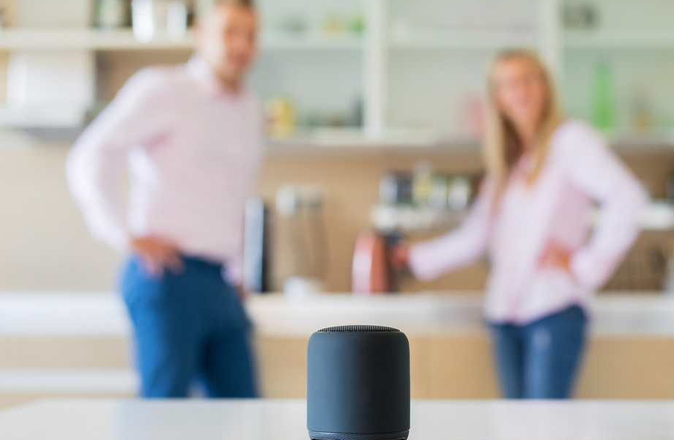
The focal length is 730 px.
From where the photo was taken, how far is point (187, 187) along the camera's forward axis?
5.53 ft

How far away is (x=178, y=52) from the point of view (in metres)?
2.83

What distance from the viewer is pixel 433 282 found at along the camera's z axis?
2.86 meters

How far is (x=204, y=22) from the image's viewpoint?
183 cm

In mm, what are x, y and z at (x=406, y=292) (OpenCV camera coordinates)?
(272, 281, 2832)

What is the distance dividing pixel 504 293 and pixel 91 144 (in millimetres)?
1071

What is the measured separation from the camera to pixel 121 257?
2965 millimetres

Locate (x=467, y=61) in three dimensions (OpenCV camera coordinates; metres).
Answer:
(0.49, -0.60, 2.76)

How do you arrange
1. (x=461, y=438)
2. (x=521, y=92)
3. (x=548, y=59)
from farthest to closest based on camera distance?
1. (x=548, y=59)
2. (x=521, y=92)
3. (x=461, y=438)

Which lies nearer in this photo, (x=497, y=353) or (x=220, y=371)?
(x=220, y=371)

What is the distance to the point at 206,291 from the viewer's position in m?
1.60

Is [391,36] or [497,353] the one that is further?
[391,36]

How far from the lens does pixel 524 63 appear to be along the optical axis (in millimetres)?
1907

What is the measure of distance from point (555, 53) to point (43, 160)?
206 centimetres

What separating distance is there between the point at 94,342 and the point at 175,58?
1.18m

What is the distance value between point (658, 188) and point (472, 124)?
82cm

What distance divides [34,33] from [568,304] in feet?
6.91

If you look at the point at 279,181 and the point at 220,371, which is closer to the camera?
the point at 220,371

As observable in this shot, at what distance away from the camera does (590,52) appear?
2695 mm

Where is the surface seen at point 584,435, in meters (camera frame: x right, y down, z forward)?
(0.26, 0.22, 0.75)

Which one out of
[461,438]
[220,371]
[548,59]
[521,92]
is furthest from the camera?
[548,59]

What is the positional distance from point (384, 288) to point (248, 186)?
773 millimetres

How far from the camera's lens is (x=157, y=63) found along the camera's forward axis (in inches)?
116
